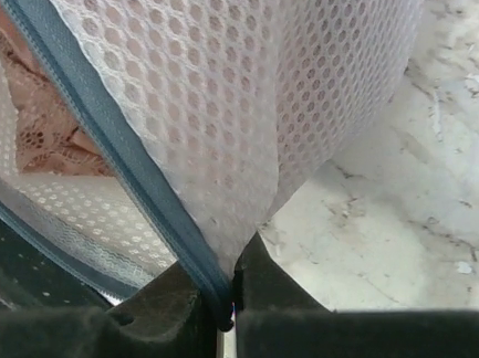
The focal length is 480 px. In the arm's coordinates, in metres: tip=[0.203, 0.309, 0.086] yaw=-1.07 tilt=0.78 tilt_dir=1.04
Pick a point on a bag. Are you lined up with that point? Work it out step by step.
Bag: pixel (215, 14)
Going straight down, the gripper lands at: (312, 174)
Gap right in the picture ≈ 0.022 m (measured parallel to the ground, though from here the point appears left of the landing spot)
Gap up in the picture ≈ 0.059 m
Picture right, in the arm's axes = (cos(yaw), sin(yaw)) = (cos(-1.07), sin(-1.07)) = (0.480, -0.877)
Picture up, in the arm's axes = (-sin(yaw), cos(yaw)) = (0.877, 0.480)
Move = gap right × picture right + gap up × picture up = 0.022 × (0.480, -0.877) + 0.059 × (0.877, 0.480) = (0.062, 0.009) m
Goal = tip + move = (0.203, 0.309) + (0.062, 0.009) = (0.265, 0.318) m
Length of the move = √(0.062² + 0.009²) = 0.063 m
Lined up (within 0.02 m)? 0.063 ≥ 0.02, so no
